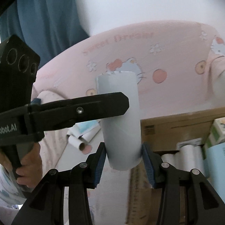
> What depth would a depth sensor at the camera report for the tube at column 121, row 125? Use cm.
9.4
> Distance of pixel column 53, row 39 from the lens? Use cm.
49.3
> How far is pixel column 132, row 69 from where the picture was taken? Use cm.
46.6
